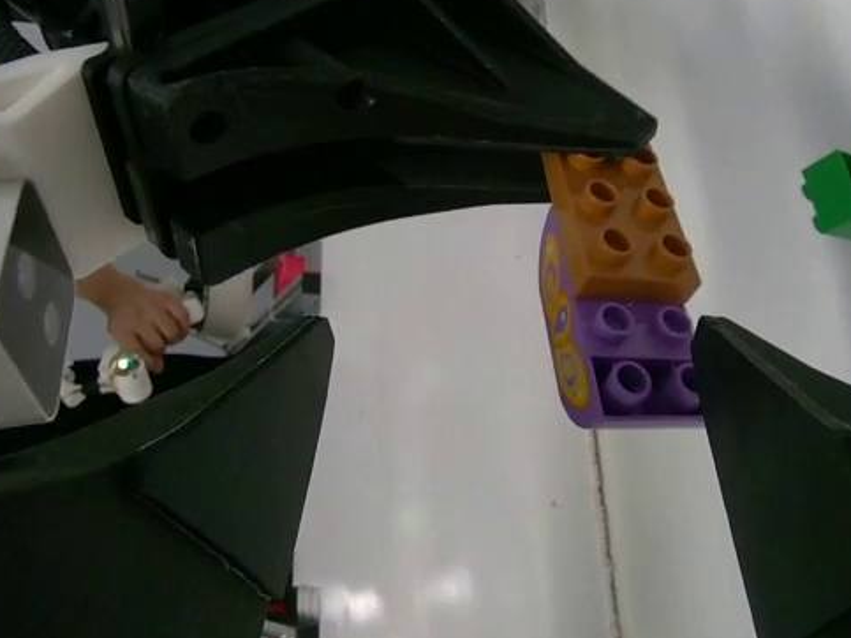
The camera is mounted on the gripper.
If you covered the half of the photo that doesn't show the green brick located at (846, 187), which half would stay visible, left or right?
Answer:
right
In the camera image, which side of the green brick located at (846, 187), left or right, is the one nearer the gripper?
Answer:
left
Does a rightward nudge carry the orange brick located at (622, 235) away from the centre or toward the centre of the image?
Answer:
away from the centre
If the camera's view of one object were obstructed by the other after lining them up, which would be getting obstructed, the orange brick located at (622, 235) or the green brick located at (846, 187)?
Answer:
the green brick
